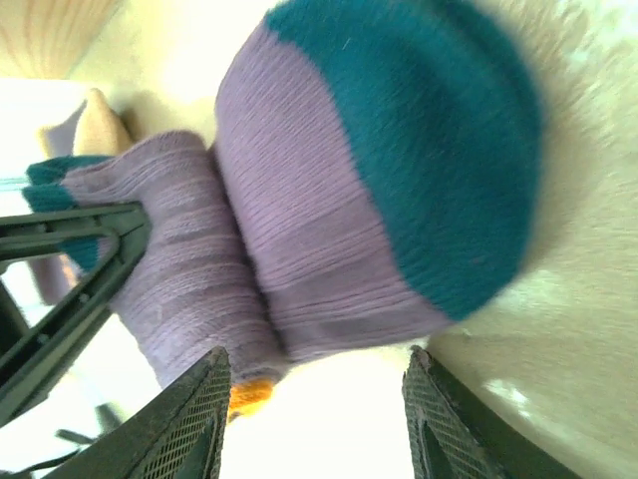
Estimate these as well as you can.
please estimate depth for the spot at pixel (186, 43)
=> 150 millimeters
Let me know how far beyond the spot at pixel (368, 90) the spot at pixel (170, 268) sits along the viewing direction.
=> 42 millimeters
Find the distance between the spot at pixel (238, 291) and the camera.
=> 116 millimeters
Report the depth value at the spot at pixel (242, 154).
=> 108 millimeters
